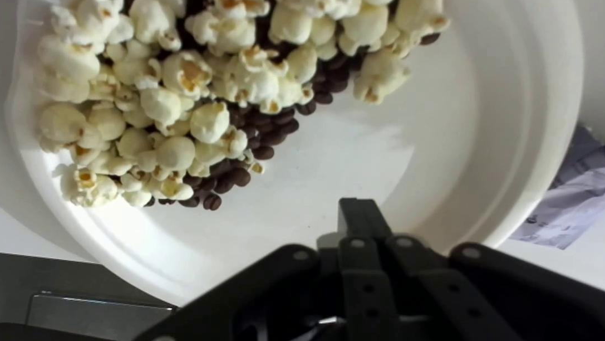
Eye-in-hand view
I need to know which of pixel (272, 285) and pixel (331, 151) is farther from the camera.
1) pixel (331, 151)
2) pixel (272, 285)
1) pixel (331, 151)
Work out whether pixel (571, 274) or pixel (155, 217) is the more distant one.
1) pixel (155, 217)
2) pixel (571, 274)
2) pixel (571, 274)
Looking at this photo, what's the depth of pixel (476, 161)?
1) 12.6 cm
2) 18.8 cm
2) 18.8 cm
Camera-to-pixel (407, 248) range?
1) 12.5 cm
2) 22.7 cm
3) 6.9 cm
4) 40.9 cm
1) 12.5 cm
